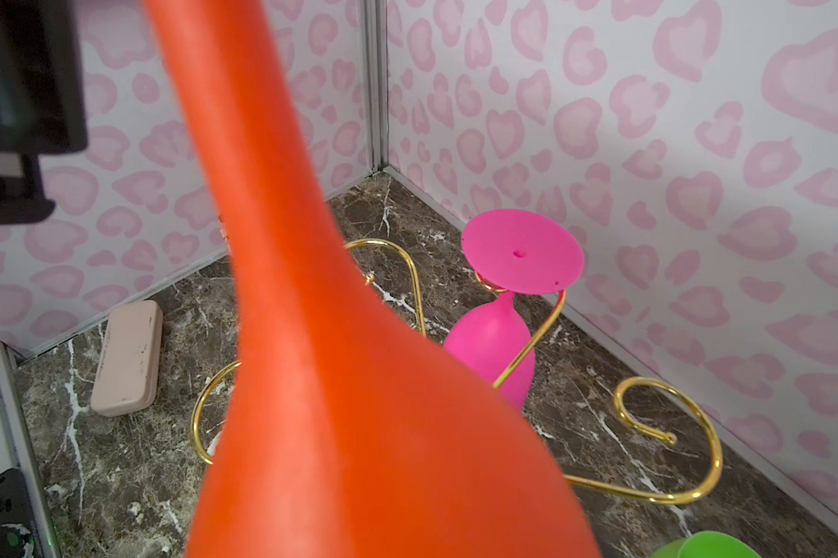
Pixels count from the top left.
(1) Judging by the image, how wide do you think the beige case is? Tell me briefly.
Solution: Just about 7.9 cm.
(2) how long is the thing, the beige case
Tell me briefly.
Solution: Probably 16.7 cm.
